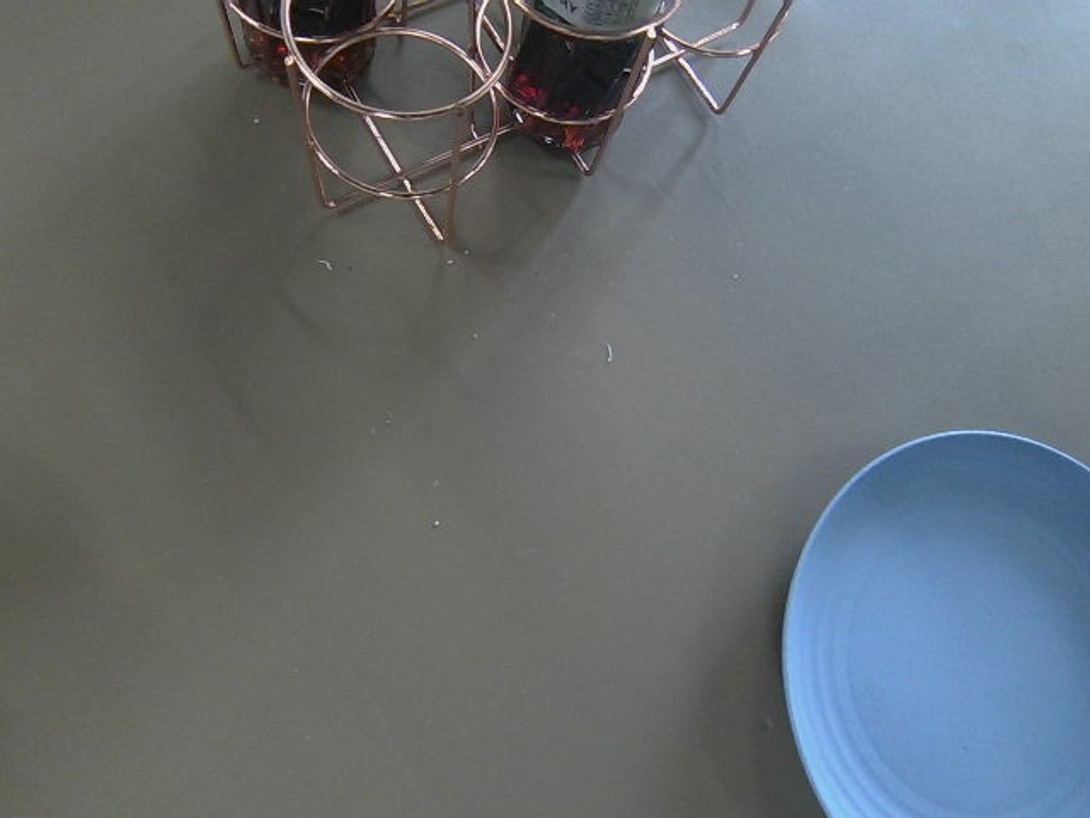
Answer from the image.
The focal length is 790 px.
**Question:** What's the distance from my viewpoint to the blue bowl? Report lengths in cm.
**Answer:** Around 36.2 cm.

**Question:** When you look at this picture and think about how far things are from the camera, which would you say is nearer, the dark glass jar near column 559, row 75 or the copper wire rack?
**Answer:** The dark glass jar, I think.

